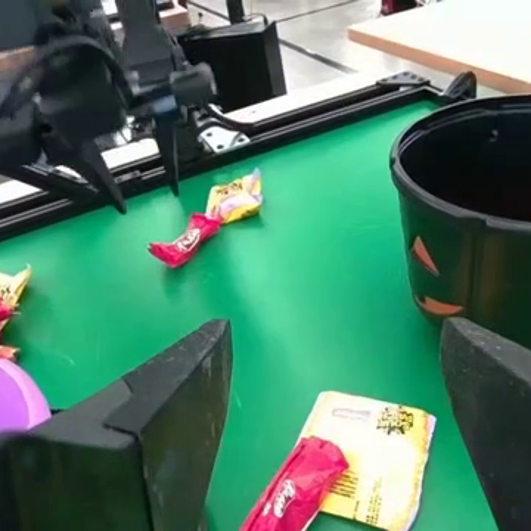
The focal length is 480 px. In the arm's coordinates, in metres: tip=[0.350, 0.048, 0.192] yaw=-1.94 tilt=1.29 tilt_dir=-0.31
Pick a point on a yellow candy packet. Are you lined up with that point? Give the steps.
Yellow candy packet: pixel (236, 198)
Going straight down, the gripper lands: below the picture
Offset right in the picture ~ -0.109 m
Offset up in the picture ~ 0.392 m
Picture right, in the arm's axes = (cos(yaw), sin(yaw)) = (cos(-1.94), sin(-1.94)) = (-0.361, -0.933)
Picture up, in the arm's axes = (-sin(yaw), cos(yaw)) = (0.933, -0.361)
Move = offset right * picture right + offset up * picture up = -0.109 * (-0.361, -0.933) + 0.392 * (0.933, -0.361) = (0.405, -0.040) m
Target = tip + move = (0.350, 0.048) + (0.405, -0.040) = (0.755, 0.008) m
Length of the move = sqrt(0.405**2 + (-0.040)**2) = 0.407 m
Lined up (within 0.02 m)? 0.407 >= 0.02, so no
